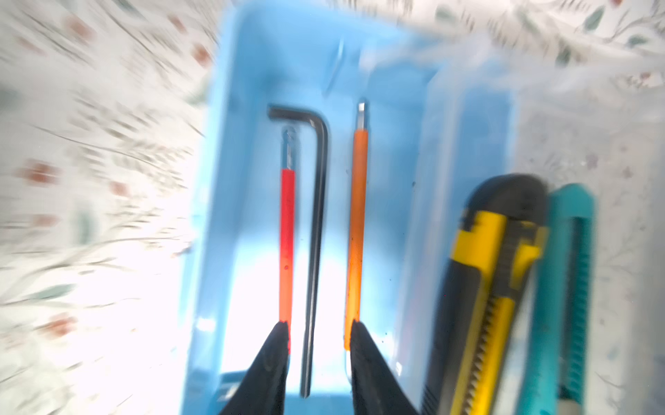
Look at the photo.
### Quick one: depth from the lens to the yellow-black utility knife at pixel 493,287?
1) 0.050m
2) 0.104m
2

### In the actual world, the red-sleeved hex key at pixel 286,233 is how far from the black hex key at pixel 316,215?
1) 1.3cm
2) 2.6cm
2

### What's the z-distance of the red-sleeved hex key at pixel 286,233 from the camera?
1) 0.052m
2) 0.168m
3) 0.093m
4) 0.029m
2

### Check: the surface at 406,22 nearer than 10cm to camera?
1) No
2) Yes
1

